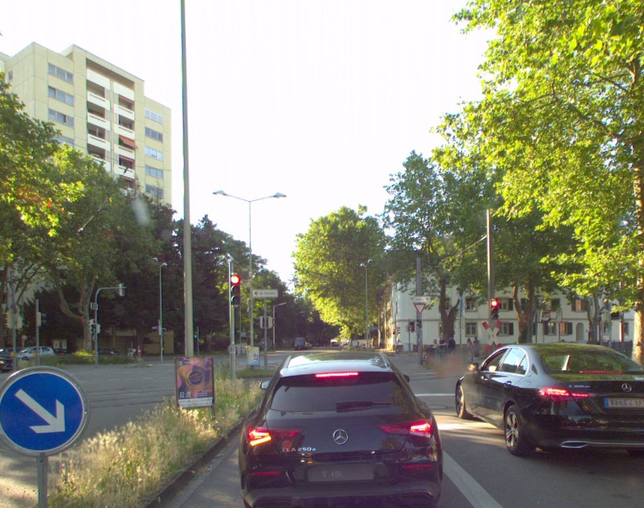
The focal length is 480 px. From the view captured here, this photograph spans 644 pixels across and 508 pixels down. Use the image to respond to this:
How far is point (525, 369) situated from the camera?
6159 mm

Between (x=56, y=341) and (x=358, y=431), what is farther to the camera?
(x=56, y=341)

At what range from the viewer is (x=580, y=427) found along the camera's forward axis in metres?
4.94

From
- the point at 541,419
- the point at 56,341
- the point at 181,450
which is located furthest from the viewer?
the point at 56,341

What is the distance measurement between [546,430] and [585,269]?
1065 cm

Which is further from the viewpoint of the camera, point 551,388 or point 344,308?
point 344,308

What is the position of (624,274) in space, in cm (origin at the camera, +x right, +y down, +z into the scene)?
(918, 63, 1459)

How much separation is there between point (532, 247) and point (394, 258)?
1310 centimetres

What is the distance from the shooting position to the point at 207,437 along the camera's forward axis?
679cm

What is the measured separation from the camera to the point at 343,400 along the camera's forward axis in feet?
12.2

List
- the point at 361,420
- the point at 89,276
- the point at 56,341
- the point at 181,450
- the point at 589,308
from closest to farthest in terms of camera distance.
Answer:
the point at 361,420 → the point at 181,450 → the point at 89,276 → the point at 589,308 → the point at 56,341

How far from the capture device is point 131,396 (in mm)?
14664

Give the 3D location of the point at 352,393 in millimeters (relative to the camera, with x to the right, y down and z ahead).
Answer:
(253, 1135, 3855)

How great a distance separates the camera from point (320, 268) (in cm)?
6239

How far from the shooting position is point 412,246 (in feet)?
139

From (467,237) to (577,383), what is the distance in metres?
32.7

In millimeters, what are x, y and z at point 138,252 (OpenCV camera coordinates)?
(-17028, 23, 46131)

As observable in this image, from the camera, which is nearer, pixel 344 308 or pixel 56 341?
pixel 56 341

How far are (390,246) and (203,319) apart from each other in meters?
25.7

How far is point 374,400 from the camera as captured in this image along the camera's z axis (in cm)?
382

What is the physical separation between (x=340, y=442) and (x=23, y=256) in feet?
132

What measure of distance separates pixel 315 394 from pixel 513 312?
58.9m

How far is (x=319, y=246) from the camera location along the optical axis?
212 ft
